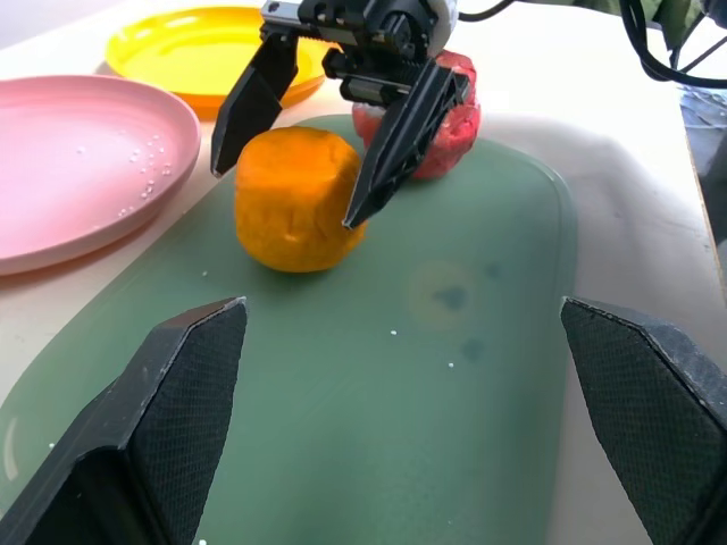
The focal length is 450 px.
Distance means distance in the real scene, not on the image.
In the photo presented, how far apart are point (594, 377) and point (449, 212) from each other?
190mm

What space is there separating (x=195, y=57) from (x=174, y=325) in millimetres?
419

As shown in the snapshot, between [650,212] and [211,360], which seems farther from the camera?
[650,212]

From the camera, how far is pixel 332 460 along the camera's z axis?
0.164 m

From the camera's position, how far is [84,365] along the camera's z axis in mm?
187

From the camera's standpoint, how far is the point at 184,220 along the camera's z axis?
25.6cm

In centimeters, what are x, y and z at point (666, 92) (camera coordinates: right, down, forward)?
(28.6, -17.1, 42.0)

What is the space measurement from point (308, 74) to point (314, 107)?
4.8 cm

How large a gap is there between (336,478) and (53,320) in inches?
5.92

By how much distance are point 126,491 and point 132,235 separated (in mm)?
217

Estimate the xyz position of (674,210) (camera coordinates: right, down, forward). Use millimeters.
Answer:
(201, -41, 288)

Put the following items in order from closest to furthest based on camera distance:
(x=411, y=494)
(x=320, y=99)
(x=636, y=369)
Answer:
1. (x=636, y=369)
2. (x=411, y=494)
3. (x=320, y=99)

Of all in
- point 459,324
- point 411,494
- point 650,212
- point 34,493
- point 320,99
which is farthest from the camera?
point 320,99

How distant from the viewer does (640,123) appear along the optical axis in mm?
373

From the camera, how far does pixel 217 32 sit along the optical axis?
1.490 ft

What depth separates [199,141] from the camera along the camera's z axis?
27.9 cm

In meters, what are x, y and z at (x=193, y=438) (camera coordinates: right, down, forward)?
(-0.028, 0.027, 0.072)

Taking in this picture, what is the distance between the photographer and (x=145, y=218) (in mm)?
239

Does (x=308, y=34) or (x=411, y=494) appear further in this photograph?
(x=308, y=34)

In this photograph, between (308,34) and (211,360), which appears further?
(308,34)

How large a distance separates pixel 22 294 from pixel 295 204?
146mm

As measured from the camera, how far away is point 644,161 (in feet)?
1.079

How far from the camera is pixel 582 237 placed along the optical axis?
0.861 ft
